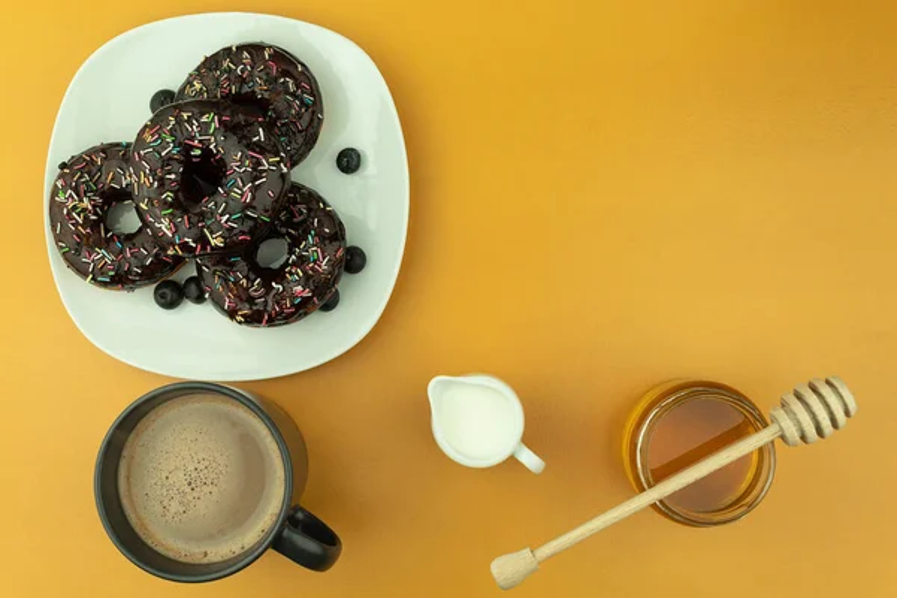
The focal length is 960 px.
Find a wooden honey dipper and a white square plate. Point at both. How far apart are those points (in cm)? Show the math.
Wooden honey dipper: pixel (787, 425), depth: about 45.4 cm
White square plate: pixel (352, 196), depth: about 52.5 cm
Gap across the image: about 24.1 cm
Depth gap = 52.5 - 45.4 = 7.1 cm
Straight-line distance = sqrt(gap across the image^2 + depth gap^2) = sqrt(24.1^2 + 7.1^2) = 25.1 cm
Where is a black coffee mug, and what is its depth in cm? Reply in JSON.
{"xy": [280, 535], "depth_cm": 45.3}
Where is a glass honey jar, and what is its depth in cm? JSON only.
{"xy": [692, 440], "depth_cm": 50.3}
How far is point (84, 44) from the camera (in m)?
0.552
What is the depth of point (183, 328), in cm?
52.8
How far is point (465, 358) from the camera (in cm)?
54.0
